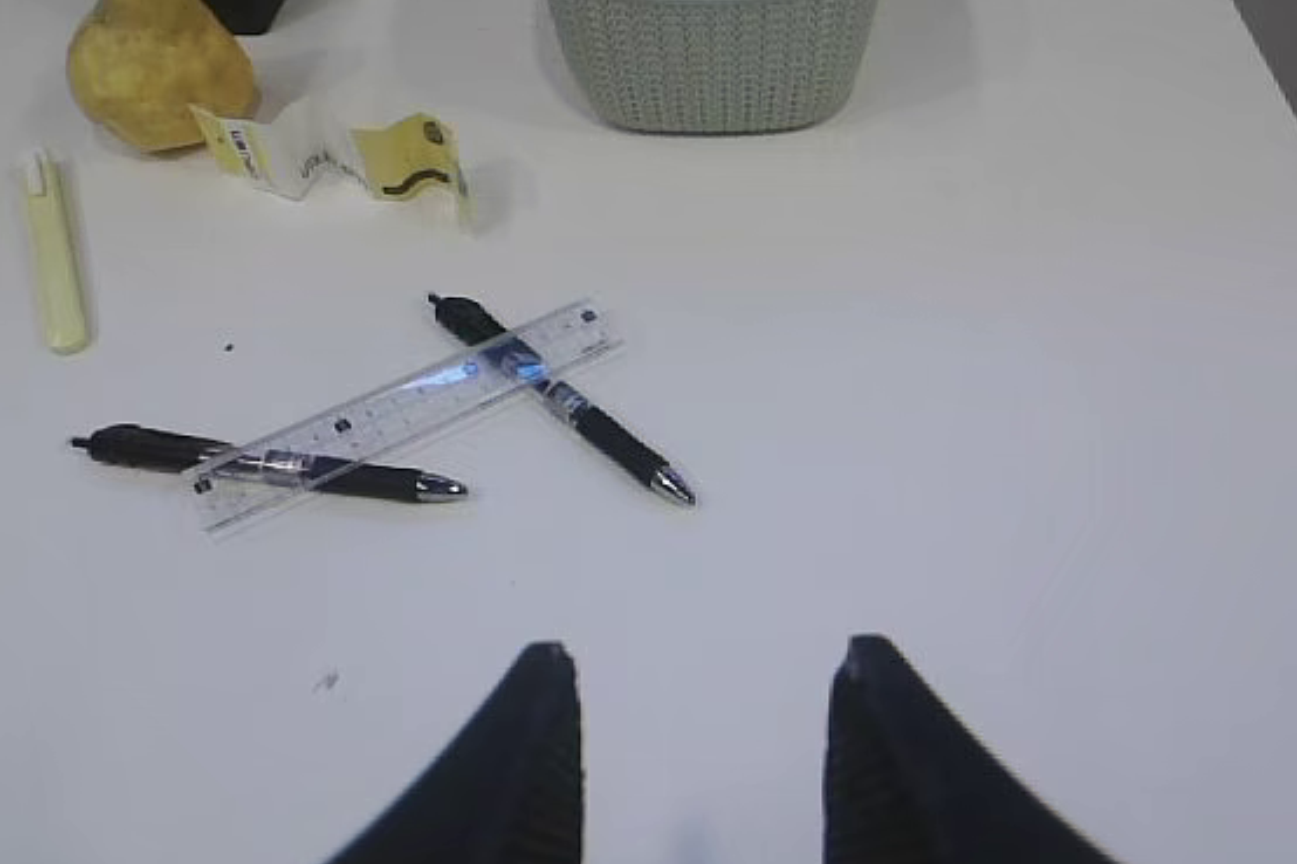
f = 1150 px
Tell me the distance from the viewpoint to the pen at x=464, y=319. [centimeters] 44.4
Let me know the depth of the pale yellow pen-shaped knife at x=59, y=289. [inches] 18.4
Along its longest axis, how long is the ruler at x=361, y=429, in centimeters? 15.8
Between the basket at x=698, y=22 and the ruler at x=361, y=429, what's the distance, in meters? 0.211
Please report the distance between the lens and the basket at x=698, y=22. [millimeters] 465
